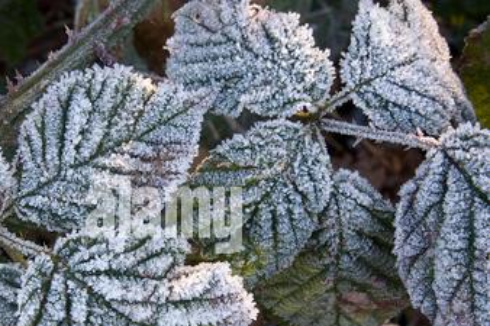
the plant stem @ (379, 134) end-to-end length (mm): 28
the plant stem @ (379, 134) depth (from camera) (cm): 33.3
